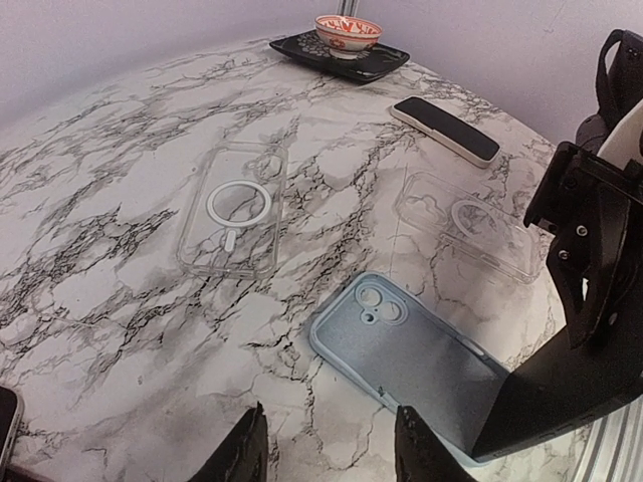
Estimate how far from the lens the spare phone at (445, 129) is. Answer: 40.3 centimetres or so.
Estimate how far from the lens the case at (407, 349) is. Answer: 22.3 centimetres or so.
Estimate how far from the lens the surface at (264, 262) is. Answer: 24.9 centimetres or so.
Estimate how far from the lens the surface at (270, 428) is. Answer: 17.8 centimetres or so.
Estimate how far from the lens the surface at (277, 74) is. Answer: 45.7 centimetres or so.
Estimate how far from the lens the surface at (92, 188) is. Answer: 26.9 centimetres or so.
